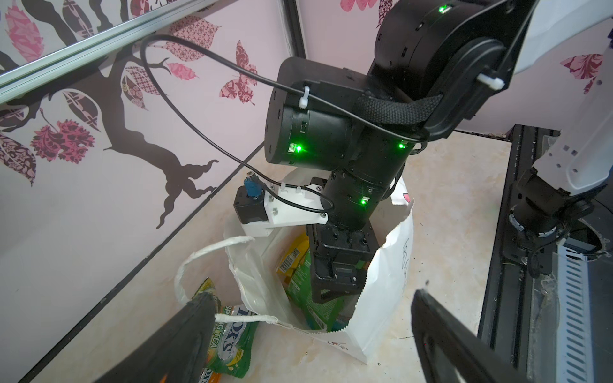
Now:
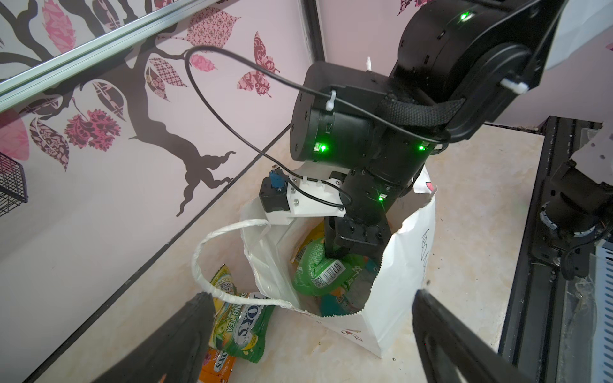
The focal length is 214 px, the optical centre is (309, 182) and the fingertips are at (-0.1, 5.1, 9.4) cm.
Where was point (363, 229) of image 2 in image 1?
[346, 235]
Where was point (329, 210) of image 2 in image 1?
[311, 217]
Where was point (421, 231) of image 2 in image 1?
[402, 243]
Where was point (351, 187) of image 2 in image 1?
[332, 192]
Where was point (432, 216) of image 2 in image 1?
[410, 226]
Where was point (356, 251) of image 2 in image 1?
[341, 259]
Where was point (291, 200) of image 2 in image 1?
[269, 209]
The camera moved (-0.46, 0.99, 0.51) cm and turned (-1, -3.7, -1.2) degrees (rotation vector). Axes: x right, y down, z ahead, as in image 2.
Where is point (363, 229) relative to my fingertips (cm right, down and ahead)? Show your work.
In image 1: (346, 235)
Lens distortion: small
Corrected for the turn = (346, 235) rotated by (1, 3.7, 1.2) degrees = (359, 233)
Disparity in x = 359 − 363 = -4 px, too small to triangulate
Depth by eye ≈ 23.0 cm
Right of the camera ≈ 5.7 cm
Down from the camera ≈ 4.7 cm
Offset = (right, down, depth) − fingertips = (5.7, 4.7, 23.0) − (-0.1, 5.1, 9.4) = (5.8, -0.4, 13.6) cm
Would the fingertips close on that exact spot? no
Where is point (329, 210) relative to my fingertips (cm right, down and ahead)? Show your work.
In image 1: (311, 217)
Lens distortion: small
Corrected for the turn = (311, 217) rotated by (1, 3.7, 1.2) degrees = (324, 213)
Disparity in x = 324 − 329 = -5 px, too small to triangulate
Depth by eye ≈ 23.5 cm
Right of the camera ≈ 2.2 cm
Down from the camera ≈ 2.9 cm
Offset = (right, down, depth) − fingertips = (2.2, 2.9, 23.5) − (-0.1, 5.1, 9.4) = (2.3, -2.2, 14.1) cm
Would the fingertips close on that exact spot? no
